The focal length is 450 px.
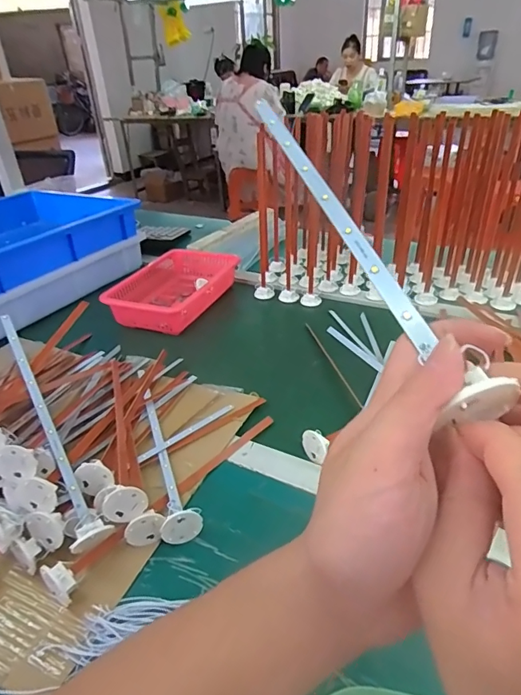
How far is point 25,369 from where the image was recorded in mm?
504

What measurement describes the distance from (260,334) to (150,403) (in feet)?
0.89

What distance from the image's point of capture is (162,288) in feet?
3.13

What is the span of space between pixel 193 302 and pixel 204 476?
0.37 metres

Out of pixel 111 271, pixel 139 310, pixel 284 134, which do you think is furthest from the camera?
pixel 111 271

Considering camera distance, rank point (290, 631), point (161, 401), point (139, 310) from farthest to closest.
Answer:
point (139, 310) > point (161, 401) > point (290, 631)

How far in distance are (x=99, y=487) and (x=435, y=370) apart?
1.256ft

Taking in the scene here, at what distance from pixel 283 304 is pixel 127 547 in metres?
0.54

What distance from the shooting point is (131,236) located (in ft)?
3.39

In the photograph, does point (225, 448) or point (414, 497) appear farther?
point (225, 448)

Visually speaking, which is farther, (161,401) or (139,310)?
(139,310)

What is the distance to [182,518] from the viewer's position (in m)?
0.42

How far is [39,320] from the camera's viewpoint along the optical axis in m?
0.88

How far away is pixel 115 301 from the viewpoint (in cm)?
82.0

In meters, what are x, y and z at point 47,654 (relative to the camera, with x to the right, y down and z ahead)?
(-0.172, 0.247, 0.367)

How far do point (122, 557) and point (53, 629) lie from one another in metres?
0.07

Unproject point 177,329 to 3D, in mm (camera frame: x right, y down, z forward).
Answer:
(-147, -32, 801)

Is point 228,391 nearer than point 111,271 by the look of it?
Yes

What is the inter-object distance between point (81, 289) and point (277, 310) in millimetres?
411

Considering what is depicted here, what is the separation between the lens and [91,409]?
604mm

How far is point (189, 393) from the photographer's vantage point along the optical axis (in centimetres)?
63.5

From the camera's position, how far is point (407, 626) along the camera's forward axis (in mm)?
177

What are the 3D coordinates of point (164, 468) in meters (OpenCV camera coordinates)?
(-0.107, 0.133, 0.502)
